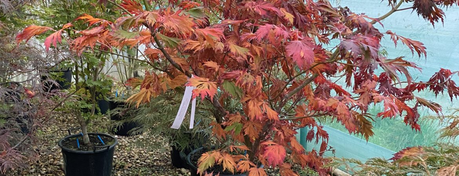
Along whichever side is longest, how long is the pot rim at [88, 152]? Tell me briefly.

Around 0.38 m, longest side.

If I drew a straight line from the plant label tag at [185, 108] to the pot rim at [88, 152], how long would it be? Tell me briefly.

Close to 1.23 m.

